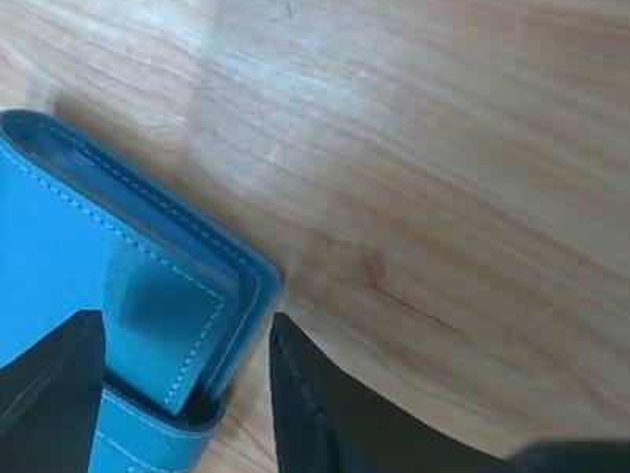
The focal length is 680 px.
Query: The surface at (x=154, y=266) — depth? Reply in plain English.
Result: 0.141 meters, roughly.
Query: Using depth, how far is the surface at (x=618, y=278) from the surface at (x=154, y=266)? Reply in plain English.
Result: About 0.087 meters, straight-line.
Query: Is it the case that the surface at (x=418, y=80) lies farther from the camera than the surface at (x=200, y=387)? Yes or no?
Result: no
